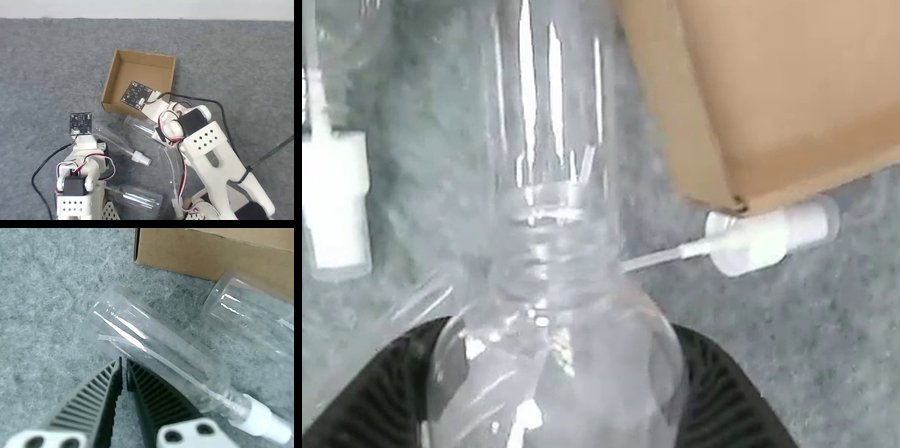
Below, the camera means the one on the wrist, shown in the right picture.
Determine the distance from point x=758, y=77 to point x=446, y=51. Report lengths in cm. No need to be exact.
11 centimeters
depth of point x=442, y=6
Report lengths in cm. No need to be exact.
21 centimeters
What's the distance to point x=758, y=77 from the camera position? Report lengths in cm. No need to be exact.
23 centimeters
